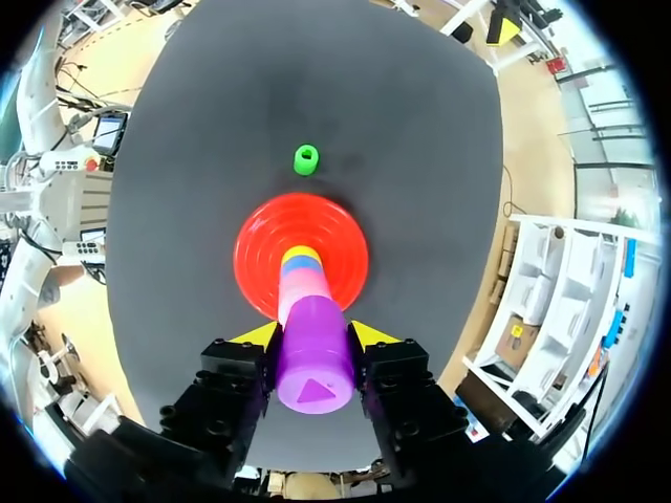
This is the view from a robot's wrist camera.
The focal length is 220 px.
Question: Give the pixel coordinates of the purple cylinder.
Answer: (312,356)

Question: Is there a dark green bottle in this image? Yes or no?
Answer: No.

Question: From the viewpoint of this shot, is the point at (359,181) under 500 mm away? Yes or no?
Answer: Yes.

